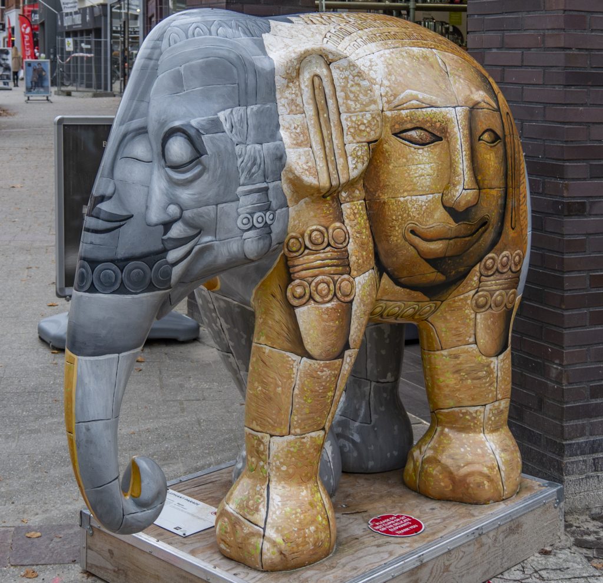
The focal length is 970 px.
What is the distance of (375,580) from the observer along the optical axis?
9.75 feet

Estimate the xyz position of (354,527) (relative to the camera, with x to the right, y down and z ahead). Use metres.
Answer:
(0.18, 0.81, 3.33)

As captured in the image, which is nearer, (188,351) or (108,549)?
(108,549)

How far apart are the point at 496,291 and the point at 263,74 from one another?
1147 millimetres

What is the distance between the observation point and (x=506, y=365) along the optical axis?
3420 millimetres

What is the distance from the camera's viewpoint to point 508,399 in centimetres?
349

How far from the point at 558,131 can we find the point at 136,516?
2273 mm

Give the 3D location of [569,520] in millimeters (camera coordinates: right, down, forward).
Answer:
(1087, 931, 3953)

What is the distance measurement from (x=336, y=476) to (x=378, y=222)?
1071 mm

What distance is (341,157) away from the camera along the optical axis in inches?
108

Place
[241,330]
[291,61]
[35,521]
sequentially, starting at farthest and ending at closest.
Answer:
[35,521] > [241,330] > [291,61]

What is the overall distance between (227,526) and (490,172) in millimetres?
1395

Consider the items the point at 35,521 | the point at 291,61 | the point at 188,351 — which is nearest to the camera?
the point at 291,61

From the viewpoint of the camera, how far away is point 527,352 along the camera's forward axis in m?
4.14

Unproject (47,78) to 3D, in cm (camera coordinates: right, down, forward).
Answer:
(-811, -680, 3114)

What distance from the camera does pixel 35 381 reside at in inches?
231

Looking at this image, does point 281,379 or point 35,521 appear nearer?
point 281,379

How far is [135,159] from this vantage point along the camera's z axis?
2592mm

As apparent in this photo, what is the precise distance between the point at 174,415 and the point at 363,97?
292cm

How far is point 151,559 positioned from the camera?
3.23 m

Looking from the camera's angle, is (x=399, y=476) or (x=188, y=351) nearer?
(x=399, y=476)

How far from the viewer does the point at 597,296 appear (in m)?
3.99

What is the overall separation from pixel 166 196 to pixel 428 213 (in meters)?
0.85
